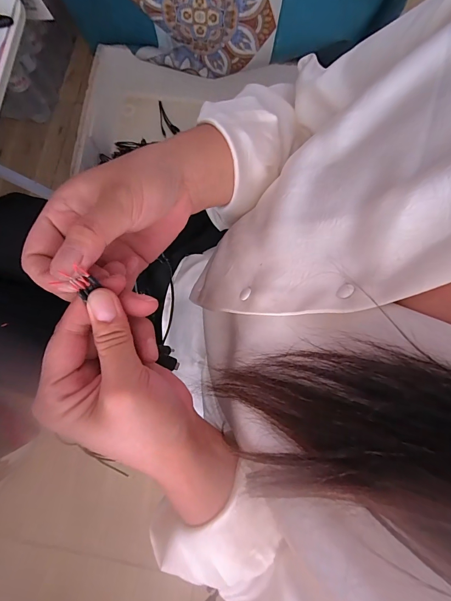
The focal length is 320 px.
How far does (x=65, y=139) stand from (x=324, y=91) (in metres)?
0.958

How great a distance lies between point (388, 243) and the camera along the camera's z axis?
191 millimetres

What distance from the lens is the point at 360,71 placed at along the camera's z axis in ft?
0.812

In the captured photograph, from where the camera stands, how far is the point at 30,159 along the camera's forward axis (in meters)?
0.937

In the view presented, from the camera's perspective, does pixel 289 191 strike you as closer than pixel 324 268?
No

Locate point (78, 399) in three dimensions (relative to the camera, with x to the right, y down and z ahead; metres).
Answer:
(-0.079, 0.052, 0.170)

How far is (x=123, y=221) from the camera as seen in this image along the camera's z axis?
0.184 meters

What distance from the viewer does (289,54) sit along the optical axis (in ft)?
2.366

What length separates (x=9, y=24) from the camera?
1.291 ft

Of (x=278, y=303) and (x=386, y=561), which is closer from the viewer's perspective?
(x=386, y=561)

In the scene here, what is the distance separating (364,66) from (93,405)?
302 millimetres

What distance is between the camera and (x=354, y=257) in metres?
0.210

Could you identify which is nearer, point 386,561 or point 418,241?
point 386,561

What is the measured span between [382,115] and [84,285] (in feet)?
0.698

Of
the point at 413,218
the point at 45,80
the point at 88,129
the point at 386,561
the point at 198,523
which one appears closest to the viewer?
the point at 386,561

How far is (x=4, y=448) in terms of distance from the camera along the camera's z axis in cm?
67.4

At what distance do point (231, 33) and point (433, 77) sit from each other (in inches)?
26.34

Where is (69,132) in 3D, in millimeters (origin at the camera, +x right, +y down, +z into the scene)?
(-486, -521, 954)

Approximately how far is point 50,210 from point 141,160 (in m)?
0.066

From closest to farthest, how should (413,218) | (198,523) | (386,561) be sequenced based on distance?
(386,561)
(413,218)
(198,523)

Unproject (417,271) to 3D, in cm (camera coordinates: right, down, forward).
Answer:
(10.1, -1.6, 18.0)

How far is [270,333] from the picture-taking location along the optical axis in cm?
22.6

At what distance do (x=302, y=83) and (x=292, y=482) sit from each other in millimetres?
317
